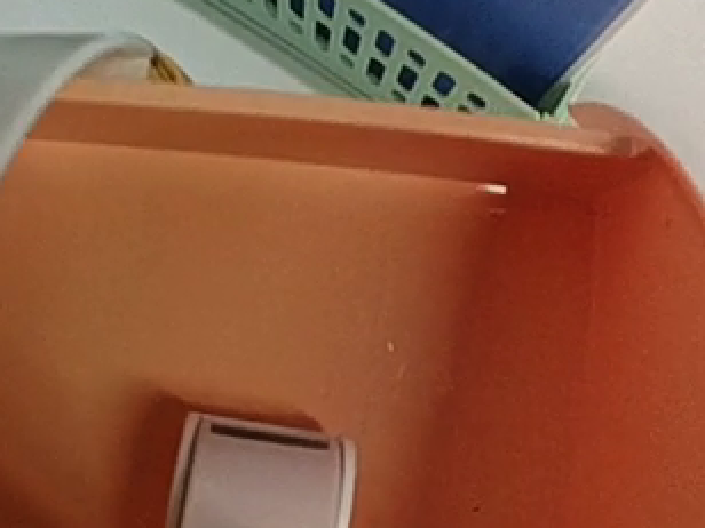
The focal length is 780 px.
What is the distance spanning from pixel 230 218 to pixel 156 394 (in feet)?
0.105

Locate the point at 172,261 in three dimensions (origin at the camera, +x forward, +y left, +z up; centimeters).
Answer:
(12.8, 3.0, 0.0)

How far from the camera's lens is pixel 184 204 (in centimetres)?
13.0

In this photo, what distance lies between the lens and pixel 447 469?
126mm

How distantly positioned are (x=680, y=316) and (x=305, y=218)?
0.205 feet

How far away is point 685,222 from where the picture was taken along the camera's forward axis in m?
0.105

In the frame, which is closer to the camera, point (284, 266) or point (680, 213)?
point (680, 213)

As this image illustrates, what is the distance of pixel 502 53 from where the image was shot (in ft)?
0.809

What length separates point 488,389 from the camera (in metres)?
0.128

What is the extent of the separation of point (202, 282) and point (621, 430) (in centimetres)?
7.2

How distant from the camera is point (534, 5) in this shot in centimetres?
21.6

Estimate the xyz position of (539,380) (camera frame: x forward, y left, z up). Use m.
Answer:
(0.129, -0.032, -0.019)

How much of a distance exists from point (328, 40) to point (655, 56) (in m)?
0.161

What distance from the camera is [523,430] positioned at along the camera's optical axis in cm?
12.7

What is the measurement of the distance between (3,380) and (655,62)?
31.6 centimetres

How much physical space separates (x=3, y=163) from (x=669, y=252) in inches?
3.60

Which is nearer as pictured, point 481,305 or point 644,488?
point 644,488

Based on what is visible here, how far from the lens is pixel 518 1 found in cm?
21.9

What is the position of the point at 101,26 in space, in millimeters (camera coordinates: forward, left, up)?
(323, 109, 107)

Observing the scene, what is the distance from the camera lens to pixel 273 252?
12.9cm

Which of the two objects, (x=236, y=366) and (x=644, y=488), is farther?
(x=236, y=366)
